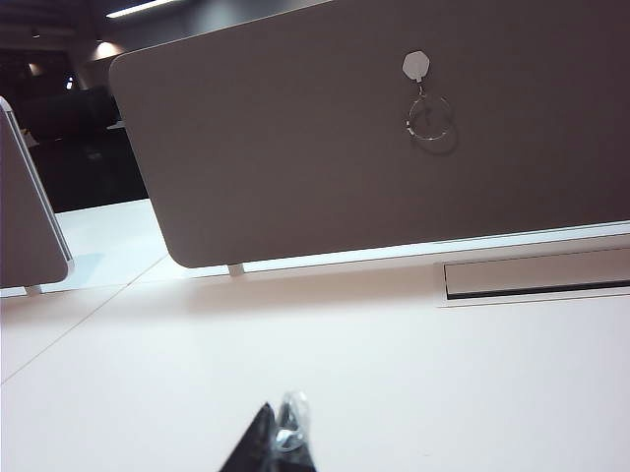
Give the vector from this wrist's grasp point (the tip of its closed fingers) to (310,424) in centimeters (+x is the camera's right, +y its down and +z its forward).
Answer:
(0.1, 11.7, 26.9)

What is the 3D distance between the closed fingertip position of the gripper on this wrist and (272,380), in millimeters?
351

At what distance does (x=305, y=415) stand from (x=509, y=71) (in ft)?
1.416

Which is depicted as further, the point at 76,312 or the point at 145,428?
the point at 76,312

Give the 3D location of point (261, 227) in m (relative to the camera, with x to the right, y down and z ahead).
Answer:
(-0.086, -0.010, 0.649)

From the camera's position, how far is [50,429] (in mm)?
427

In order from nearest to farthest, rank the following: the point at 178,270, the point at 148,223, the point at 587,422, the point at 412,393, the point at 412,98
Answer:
the point at 587,422, the point at 412,393, the point at 412,98, the point at 178,270, the point at 148,223

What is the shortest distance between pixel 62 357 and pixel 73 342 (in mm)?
35

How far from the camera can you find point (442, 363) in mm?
403

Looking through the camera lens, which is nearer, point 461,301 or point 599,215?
point 461,301

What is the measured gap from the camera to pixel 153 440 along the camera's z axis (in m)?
0.385

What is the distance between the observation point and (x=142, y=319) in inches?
24.49

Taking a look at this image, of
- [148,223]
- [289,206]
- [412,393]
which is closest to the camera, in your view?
[412,393]

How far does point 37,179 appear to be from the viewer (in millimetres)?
727

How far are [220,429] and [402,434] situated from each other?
0.153m

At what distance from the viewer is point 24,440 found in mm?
418

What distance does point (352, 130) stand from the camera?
0.573 meters

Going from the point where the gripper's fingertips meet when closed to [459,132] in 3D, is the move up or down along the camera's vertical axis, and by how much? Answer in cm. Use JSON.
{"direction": "up", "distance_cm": 16.3}

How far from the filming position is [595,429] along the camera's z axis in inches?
12.01

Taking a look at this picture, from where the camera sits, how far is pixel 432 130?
555 millimetres

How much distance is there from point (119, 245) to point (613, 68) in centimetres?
96.3

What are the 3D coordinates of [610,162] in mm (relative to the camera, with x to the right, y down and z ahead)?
(340, -84, 526)

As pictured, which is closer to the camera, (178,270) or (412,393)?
(412,393)

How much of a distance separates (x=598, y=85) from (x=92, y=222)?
1.297 metres

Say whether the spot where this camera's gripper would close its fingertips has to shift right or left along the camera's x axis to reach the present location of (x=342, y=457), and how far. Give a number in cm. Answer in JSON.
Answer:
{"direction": "right", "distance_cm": 2.4}

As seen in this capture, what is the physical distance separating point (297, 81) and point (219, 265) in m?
0.305

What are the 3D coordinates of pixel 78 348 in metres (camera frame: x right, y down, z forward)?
(-0.310, 0.146, 0.576)
